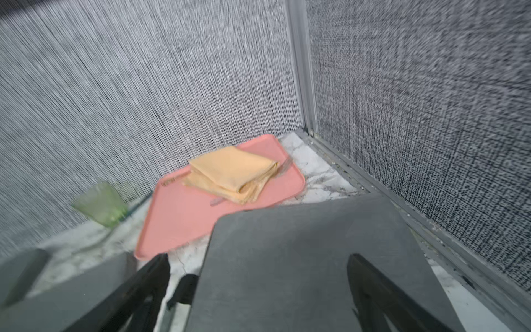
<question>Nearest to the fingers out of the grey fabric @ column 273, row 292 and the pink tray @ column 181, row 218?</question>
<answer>Looks like the grey fabric.</answer>
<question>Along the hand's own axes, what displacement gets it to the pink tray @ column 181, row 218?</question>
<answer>It's 19.1 cm to the left, 21.5 cm down and 27.5 cm forward in the gripper's frame.</answer>
